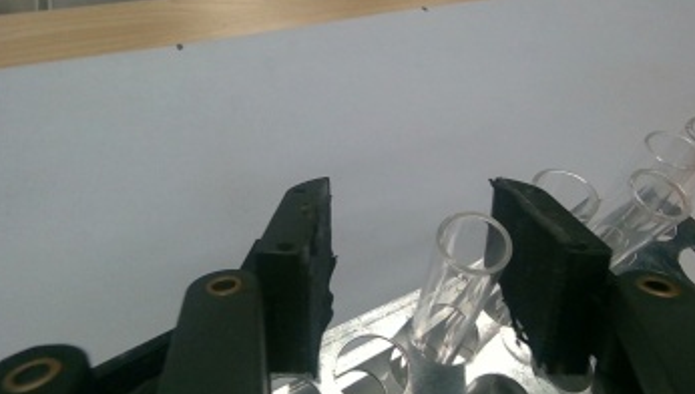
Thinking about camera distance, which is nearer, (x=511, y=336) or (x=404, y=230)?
(x=511, y=336)

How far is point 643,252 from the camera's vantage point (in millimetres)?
140

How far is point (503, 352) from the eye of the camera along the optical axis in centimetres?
11.4

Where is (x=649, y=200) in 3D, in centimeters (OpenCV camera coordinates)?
(7.4, 0.1, 10.3)

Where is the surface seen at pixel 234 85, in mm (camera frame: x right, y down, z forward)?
(-73, -72, 286)

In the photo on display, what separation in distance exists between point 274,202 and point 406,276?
0.258ft

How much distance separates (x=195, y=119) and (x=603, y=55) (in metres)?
0.326

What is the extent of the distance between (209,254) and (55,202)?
0.270 feet

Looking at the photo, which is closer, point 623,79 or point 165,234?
point 165,234

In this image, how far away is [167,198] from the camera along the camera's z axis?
0.226m

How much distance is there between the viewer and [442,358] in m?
0.112

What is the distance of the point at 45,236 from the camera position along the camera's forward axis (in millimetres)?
206

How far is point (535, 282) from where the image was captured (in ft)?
0.270

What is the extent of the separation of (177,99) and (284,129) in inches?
2.72

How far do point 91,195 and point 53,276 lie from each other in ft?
0.148

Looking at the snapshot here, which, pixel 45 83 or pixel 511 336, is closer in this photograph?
pixel 511 336

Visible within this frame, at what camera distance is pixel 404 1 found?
0.414 m

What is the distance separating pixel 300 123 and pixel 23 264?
15.5cm

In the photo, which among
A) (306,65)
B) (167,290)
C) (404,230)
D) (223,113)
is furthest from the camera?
(306,65)

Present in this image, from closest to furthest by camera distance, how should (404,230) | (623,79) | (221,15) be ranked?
1. (404,230)
2. (623,79)
3. (221,15)

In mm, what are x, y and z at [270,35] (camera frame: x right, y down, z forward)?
(-56, -119, 325)

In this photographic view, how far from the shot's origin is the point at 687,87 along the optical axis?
0.338 meters

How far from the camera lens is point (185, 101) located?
0.894 feet
